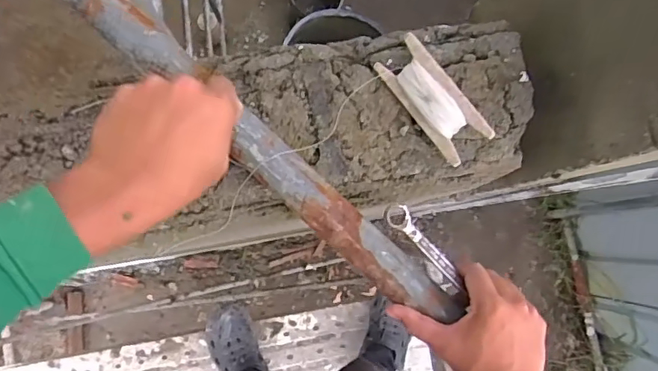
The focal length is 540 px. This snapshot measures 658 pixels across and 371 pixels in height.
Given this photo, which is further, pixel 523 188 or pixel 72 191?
pixel 523 188

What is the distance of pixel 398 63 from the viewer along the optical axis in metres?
0.62

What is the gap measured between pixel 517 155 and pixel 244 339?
0.91 metres

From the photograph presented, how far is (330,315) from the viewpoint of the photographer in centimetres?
140.4

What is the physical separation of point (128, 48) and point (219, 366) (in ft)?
3.24

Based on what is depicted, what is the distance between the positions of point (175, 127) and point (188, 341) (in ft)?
3.73

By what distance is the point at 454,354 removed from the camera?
53.4 centimetres

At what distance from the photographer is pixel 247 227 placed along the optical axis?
2949 mm

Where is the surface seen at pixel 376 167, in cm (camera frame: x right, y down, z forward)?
(5.4, -2.0, 62.0)

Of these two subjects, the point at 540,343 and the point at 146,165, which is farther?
the point at 540,343

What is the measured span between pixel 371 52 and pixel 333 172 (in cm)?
15.0

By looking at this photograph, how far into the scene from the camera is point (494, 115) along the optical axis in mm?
623

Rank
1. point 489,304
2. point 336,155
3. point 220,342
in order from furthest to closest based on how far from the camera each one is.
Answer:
point 220,342 → point 336,155 → point 489,304

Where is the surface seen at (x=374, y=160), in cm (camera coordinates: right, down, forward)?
(5.1, -2.8, 61.8)

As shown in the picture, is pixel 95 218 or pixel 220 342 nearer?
pixel 95 218

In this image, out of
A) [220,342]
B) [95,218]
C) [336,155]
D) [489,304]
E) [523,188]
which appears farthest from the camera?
[523,188]

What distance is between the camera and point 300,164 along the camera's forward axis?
56.4 cm

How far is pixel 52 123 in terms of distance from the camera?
0.59m

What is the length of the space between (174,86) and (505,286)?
1.225 feet

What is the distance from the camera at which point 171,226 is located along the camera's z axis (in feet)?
1.98

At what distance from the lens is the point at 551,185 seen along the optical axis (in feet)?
4.29

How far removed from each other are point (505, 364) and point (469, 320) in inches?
1.97

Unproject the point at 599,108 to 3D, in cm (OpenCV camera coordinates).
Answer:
(29.9, -8.6, 60.2)
